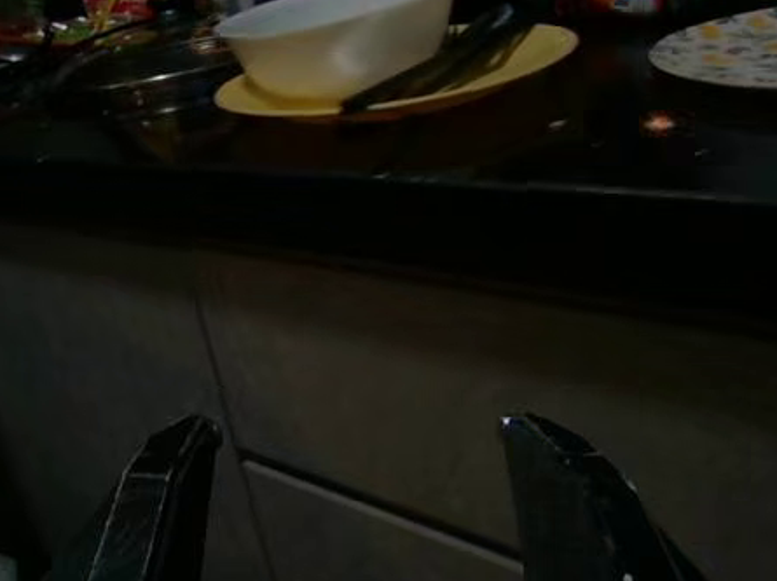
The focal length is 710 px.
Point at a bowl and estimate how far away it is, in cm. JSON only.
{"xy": [325, 42], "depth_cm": 38.4}
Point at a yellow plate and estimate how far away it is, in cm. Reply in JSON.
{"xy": [545, 46], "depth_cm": 41.4}
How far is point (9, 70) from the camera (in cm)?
81.5
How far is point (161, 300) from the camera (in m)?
0.50
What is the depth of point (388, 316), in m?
0.38
